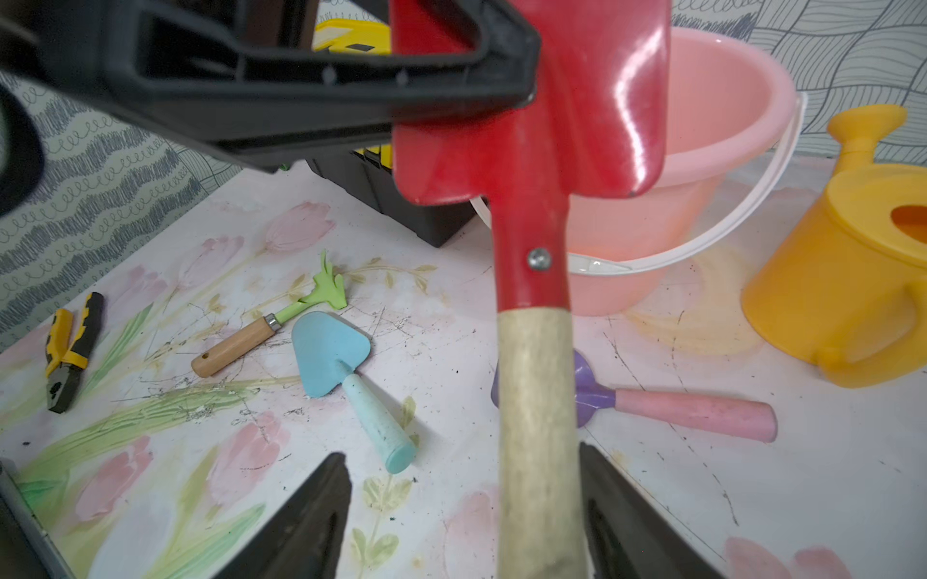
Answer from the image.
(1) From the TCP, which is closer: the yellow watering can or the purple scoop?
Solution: the purple scoop
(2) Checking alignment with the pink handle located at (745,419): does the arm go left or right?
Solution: right
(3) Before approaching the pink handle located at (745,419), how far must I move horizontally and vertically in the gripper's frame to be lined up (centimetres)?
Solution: right: 20.1 cm, down: 9.5 cm
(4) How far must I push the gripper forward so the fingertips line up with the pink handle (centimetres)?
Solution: 10.4 cm
